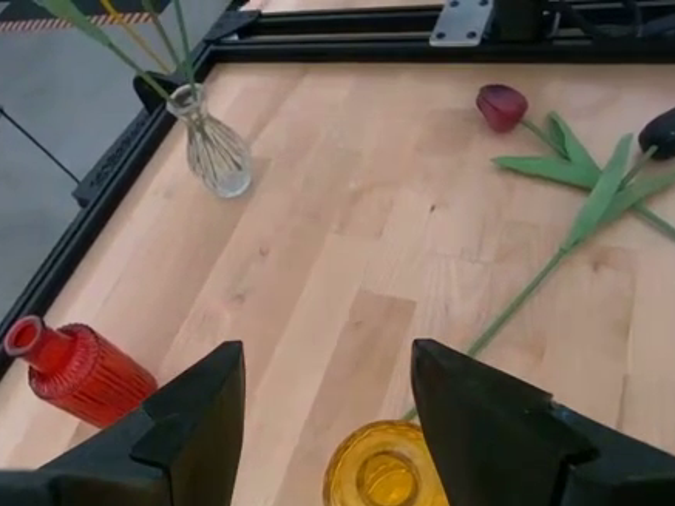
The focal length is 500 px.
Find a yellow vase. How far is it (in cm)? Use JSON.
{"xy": [388, 489], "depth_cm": 23.3}
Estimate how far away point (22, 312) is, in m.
0.491
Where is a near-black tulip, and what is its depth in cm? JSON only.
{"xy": [674, 127], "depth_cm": 36.7}
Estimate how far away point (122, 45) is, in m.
2.695
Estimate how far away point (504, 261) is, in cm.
38.4
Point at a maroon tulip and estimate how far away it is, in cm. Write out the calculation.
Pixel: (502, 107)
Edge pixels: (482, 87), (518, 123)
Size in the image = sqrt((518 - 482)^2 + (123 - 87)^2) = 51 px
Physical size: about 4.5 cm
Depth = focal length * physical size / size in the image = 500 * 4.5 / 51 = 44.1 cm
